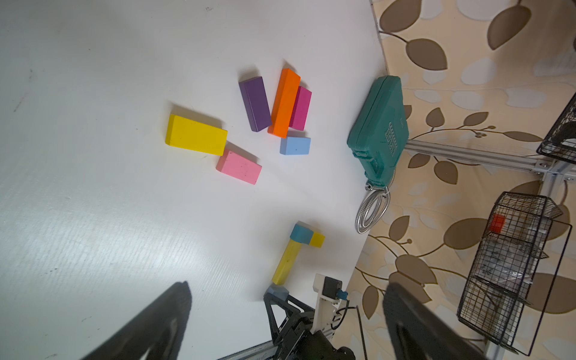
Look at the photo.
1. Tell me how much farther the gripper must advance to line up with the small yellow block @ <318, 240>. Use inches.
11.8 in.
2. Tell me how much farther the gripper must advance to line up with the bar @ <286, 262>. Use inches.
9.1 in.
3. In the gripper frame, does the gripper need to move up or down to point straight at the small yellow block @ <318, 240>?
Down.
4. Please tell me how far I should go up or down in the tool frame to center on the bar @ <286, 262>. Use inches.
Down 9.3 in.
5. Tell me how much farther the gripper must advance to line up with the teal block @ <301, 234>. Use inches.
10.3 in.
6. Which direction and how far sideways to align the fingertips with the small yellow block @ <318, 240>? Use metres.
Right 0.073 m.
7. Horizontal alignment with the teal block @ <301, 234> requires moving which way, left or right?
Right.
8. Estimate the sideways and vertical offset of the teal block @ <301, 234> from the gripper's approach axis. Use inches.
Right 1.2 in / down 7.8 in.
